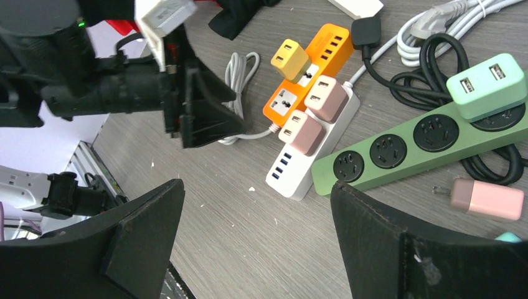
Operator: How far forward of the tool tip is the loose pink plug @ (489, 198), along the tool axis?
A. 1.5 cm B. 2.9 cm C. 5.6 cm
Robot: B. 2.9 cm
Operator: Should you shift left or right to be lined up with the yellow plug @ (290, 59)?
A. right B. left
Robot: A. right
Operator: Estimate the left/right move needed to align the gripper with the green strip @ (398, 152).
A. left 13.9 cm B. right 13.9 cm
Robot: B. right 13.9 cm
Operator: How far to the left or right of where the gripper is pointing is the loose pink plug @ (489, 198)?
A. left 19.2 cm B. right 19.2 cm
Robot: B. right 19.2 cm
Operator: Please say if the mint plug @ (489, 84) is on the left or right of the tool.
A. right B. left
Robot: A. right
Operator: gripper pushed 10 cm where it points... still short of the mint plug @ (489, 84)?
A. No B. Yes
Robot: A. No
